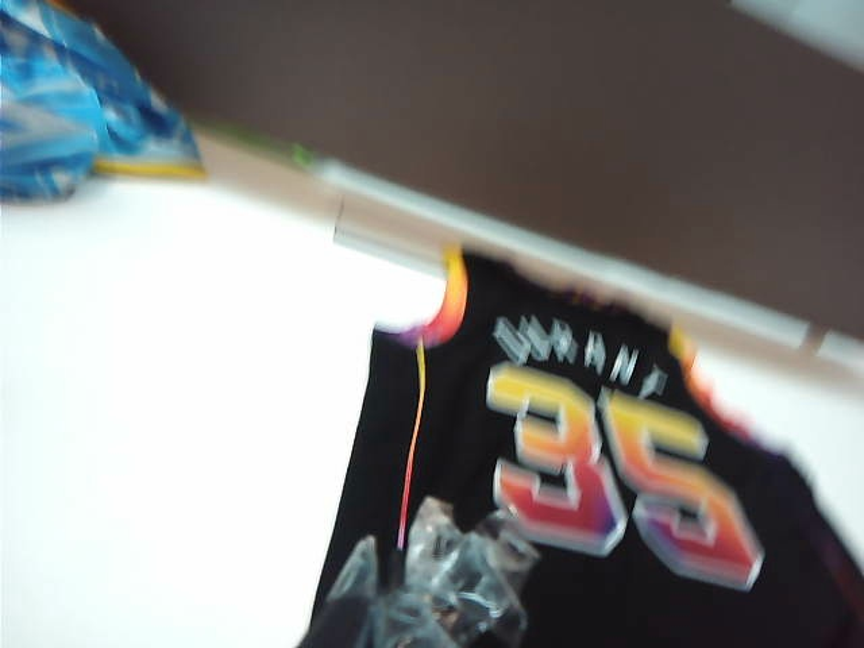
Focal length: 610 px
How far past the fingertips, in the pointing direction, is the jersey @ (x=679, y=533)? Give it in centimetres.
26.4 centimetres

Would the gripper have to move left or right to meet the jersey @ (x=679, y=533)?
right

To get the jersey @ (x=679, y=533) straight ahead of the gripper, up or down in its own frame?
down

